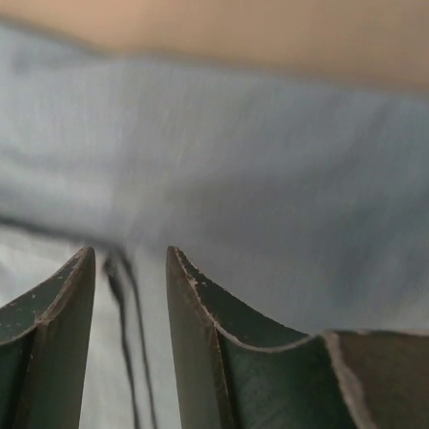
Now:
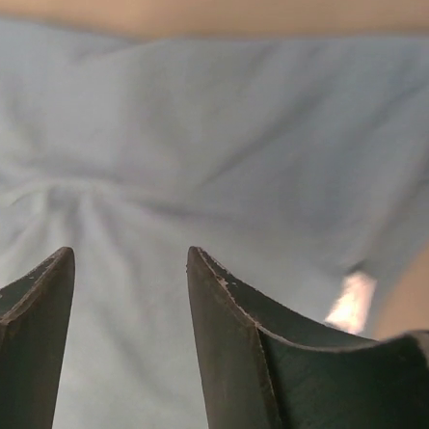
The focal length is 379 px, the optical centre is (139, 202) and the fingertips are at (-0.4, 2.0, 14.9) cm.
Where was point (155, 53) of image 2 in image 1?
[120, 71]
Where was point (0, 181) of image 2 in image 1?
out of view
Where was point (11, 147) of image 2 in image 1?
out of view
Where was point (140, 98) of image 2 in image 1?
[96, 126]
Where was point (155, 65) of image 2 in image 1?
[118, 86]
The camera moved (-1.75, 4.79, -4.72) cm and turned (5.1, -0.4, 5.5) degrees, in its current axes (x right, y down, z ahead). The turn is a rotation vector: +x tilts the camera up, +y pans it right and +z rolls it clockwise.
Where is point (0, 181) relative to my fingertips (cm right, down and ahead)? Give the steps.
Match in image 1: out of view, so can't triangulate
Depth ~ 27.9 cm
Right of the camera = (x - centre x) * depth / focal length = (0 - 139) * 27.9 / 379 = -10.2 cm
Down from the camera = (y - centre y) * depth / focal length = (181 - 202) * 27.9 / 379 = -1.5 cm
Offset = (right, down, depth) - fingertips = (-10.2, -1.5, 27.9) - (-0.4, 2.0, 14.9) = (-9.8, -3.5, 13.0) cm
Between the fingers? no
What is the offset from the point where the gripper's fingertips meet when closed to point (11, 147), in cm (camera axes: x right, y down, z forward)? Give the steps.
Match in image 1: out of view, so can't triangulate
Depth ~ 26.9 cm
Right of the camera ~ -9.2 cm
Down from the camera ~ -4.0 cm
Offset = (right, down, depth) - fingertips = (-9.2, -4.0, 26.9) - (-0.4, 2.0, 14.9) = (-8.8, -6.0, 12.0) cm
Between the fingers? no
